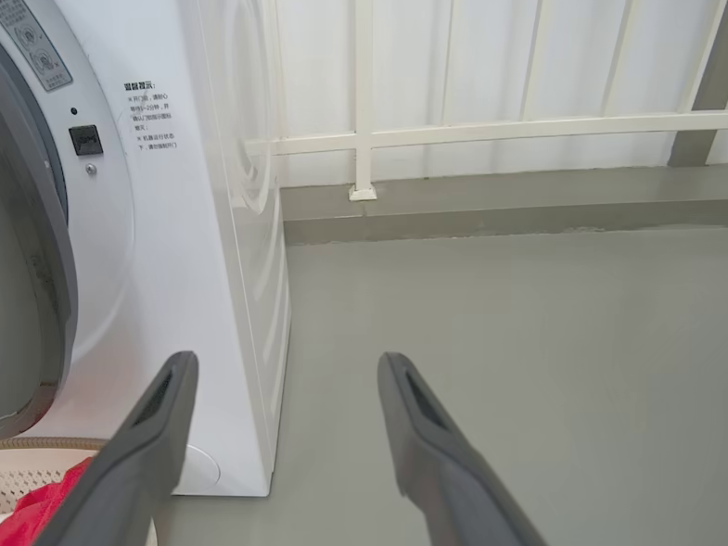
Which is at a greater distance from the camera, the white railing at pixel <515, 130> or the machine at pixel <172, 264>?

Between the machine at pixel <172, 264> and the white railing at pixel <515, 130>, the one that lies farther from the camera is the white railing.

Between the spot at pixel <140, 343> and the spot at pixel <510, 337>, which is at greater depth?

For the spot at pixel <140, 343> versus the spot at pixel <510, 337>, the deeper object is the spot at pixel <510, 337>.

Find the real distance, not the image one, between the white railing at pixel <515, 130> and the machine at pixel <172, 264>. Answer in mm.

Measured point to point, the white railing at pixel <515, 130> and the machine at pixel <172, 264> are 1182 mm apart.

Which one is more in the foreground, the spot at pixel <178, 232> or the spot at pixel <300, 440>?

Of the spot at pixel <178, 232> and the spot at pixel <300, 440>, the lower depth value goes to the spot at pixel <178, 232>.

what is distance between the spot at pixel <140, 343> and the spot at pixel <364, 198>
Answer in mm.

From the spot at pixel <140, 343> to the spot at pixel <364, 198> it is 1013 mm.

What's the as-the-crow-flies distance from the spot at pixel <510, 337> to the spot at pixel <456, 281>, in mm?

The Euclidean distance from the spot at pixel <510, 337> to the spot at pixel <456, 281> measures 234 mm.

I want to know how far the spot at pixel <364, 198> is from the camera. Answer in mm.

The depth of the spot at pixel <364, 198> is 1369 mm.

